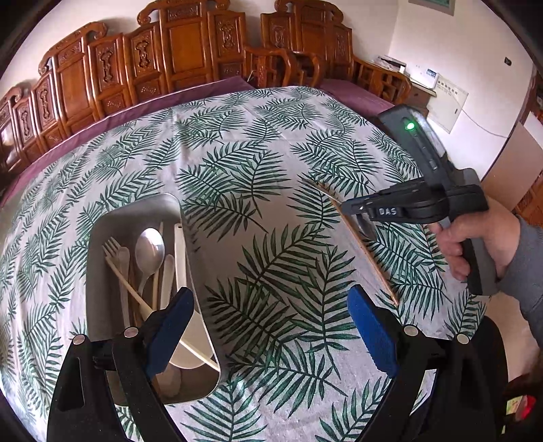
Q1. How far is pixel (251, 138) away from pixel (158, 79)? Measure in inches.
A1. 38.3 in.

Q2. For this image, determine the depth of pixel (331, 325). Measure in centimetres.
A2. 19.6 cm.

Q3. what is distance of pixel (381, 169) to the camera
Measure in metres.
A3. 0.357 m.

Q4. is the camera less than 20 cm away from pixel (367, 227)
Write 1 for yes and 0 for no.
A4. 0

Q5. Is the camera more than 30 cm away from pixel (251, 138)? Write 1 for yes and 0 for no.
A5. 1

